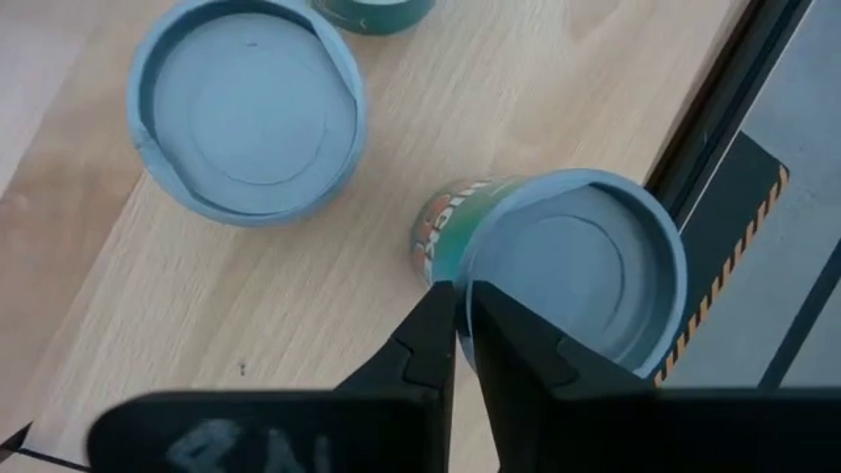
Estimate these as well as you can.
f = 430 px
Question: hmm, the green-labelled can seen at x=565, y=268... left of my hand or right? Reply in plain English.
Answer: Aligning the TCP with the green-labelled can seen at x=565, y=268 requires a shift to the right.

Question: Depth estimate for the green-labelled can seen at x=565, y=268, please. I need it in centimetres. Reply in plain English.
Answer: In camera coordinates, the green-labelled can seen at x=565, y=268 has a depth of 12 centimeters.

